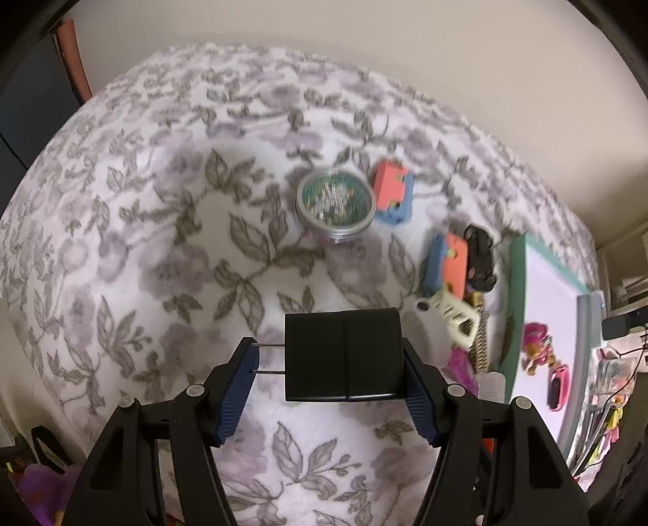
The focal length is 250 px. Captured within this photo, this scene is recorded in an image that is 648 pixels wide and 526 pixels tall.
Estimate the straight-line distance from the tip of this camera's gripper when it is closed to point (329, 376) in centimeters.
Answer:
3.7

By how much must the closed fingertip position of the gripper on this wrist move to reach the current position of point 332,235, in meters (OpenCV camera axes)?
(0.008, -0.069, 0.066)

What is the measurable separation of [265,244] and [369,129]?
20.9cm

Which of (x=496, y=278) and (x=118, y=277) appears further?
(x=496, y=278)

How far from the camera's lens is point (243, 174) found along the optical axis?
23.3 centimetres

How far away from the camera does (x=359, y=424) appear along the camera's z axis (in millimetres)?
180

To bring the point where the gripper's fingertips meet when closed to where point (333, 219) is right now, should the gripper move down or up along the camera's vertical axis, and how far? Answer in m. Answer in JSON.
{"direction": "up", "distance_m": 0.083}

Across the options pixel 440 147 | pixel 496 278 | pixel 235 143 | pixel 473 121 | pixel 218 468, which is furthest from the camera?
pixel 473 121

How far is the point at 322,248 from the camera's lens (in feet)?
0.73

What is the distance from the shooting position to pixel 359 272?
0.22m

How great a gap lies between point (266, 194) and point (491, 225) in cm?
27.5

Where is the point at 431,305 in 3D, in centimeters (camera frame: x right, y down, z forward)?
(8.3, 2.1, 17.9)

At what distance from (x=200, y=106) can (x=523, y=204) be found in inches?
20.45

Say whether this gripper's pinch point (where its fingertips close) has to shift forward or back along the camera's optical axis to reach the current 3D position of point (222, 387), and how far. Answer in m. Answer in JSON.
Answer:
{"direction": "back", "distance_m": 0.055}

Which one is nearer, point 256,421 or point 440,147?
point 256,421

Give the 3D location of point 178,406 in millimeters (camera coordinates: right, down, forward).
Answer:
(-46, 41, 62)

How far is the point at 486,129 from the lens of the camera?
1.144ft

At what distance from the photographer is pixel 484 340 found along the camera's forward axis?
0.20 meters

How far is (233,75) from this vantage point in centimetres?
29.6

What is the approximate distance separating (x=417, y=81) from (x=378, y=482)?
594 millimetres

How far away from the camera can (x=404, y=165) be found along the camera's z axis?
268 mm

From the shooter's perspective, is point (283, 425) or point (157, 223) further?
point (157, 223)

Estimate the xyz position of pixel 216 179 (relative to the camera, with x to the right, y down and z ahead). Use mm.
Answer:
(-110, -103, 227)

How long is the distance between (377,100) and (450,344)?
1.180 feet

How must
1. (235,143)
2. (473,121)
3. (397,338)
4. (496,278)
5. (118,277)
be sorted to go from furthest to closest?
(473,121)
(235,143)
(496,278)
(118,277)
(397,338)

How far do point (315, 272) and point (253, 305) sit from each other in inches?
2.33

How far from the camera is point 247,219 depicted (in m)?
0.22
